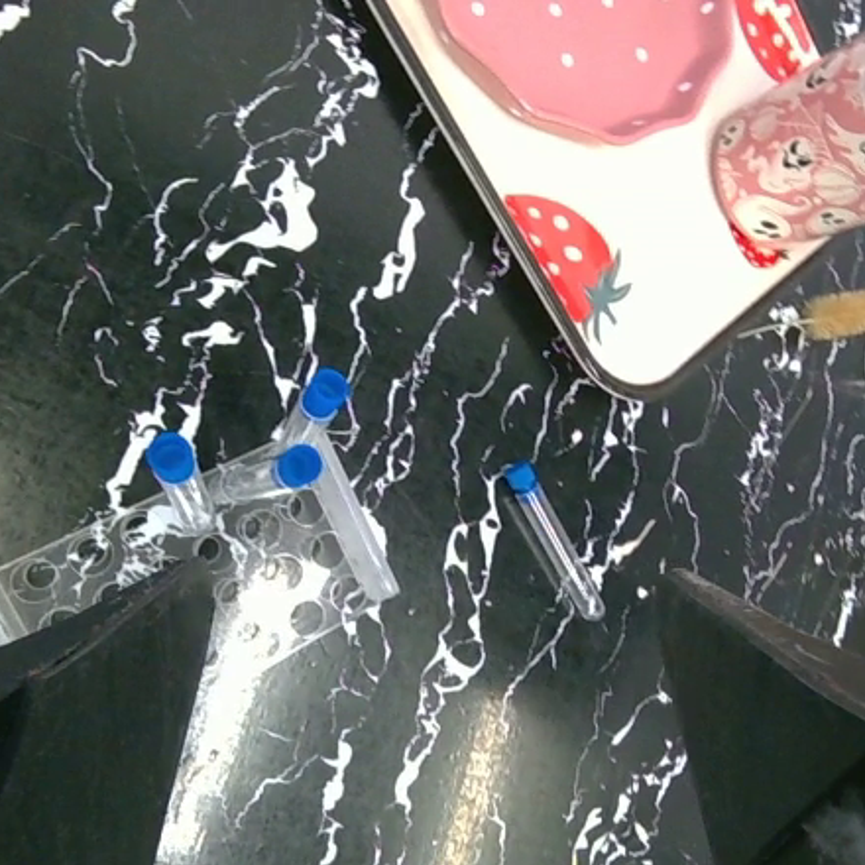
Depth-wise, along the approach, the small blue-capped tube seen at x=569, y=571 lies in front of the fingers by 13.2 centimeters.
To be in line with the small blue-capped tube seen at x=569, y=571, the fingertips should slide 6.2 centimeters right.
